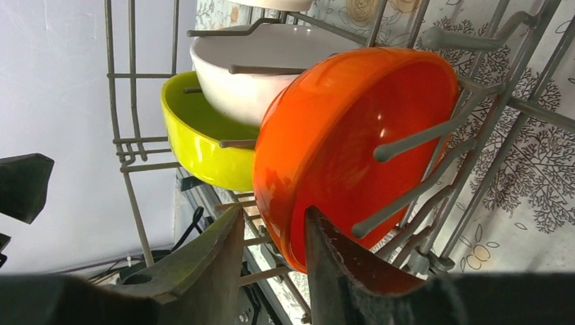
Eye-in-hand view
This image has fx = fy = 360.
**Question:** depth of pixel [363, 170]
(Unit: centimeters) Digits only.
**Answer:** 18.6

**Question:** the depth at pixel [516, 150]? (Unit: centimeters) Digits only.
**Answer:** 18.1

**Question:** Taking depth into account, what's the distance between pixel [132, 88] and pixel [531, 176]? (Unit: centimeters) Digits only.
**Answer:** 33.2

**Question:** Compute the depth of pixel [109, 122] in camera coordinates. (Unit: centimeters) Digits only.
**Answer:** 64.7

**Question:** How far apart, point to point, are pixel [109, 122] and pixel [124, 93]? (Unit: centimeters) Digits only.
**Answer:** 6.4

